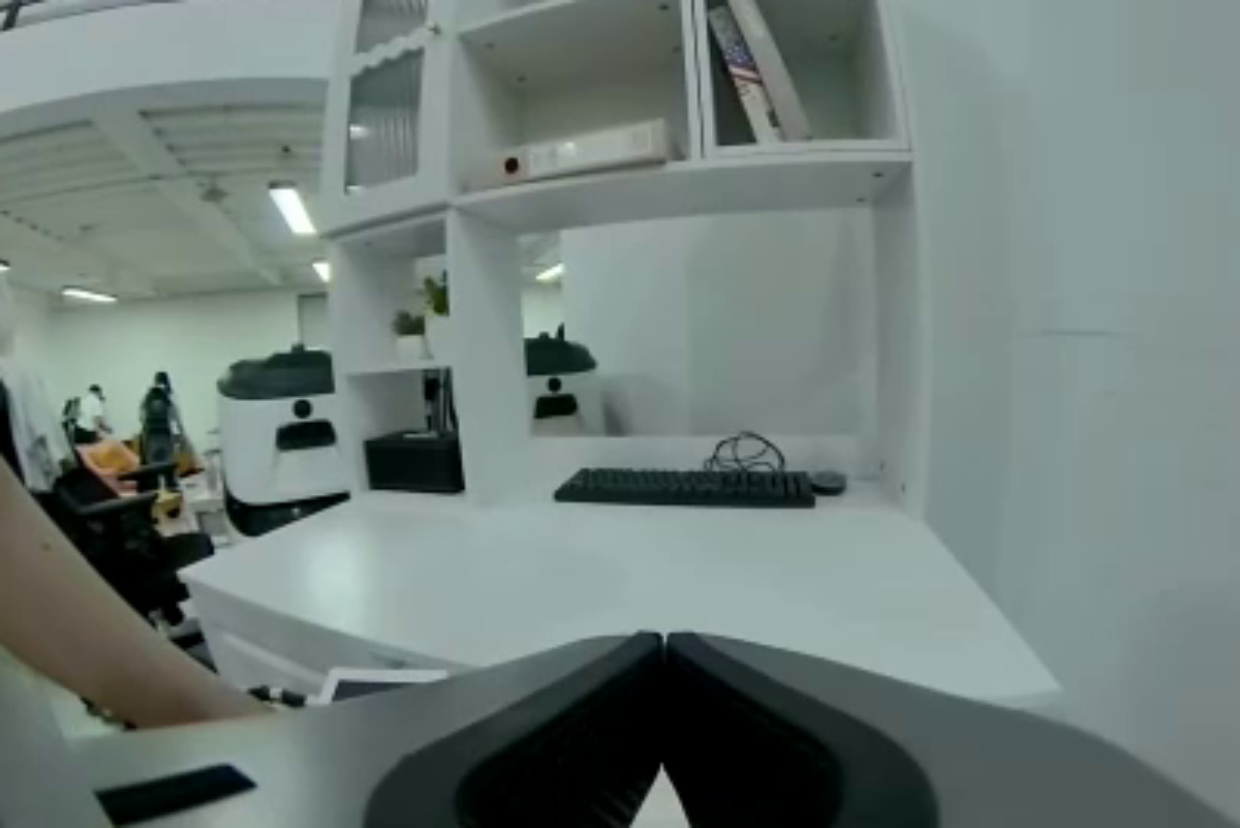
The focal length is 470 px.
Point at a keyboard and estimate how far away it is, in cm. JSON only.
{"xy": [609, 488], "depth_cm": 75.5}
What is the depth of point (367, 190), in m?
0.670
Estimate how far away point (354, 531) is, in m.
0.606
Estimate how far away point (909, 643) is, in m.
0.354
